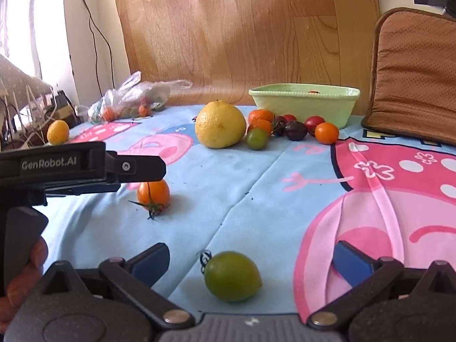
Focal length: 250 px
Q1. what depth is the orange tomato @ column 153, row 193 at
A1. Approximately 19.9 cm.

Q2. Not the length, the width: how wide is the green tomato @ column 232, row 280?
A2. Around 2.9 cm across.

Q3. What's the camera depth reading for the green tomato @ column 232, row 280?
A3. Looks like 11.6 cm.

Q4. Where along the depth axis is the small yellow fruit, counting from the camera?
A4. 45.8 cm.

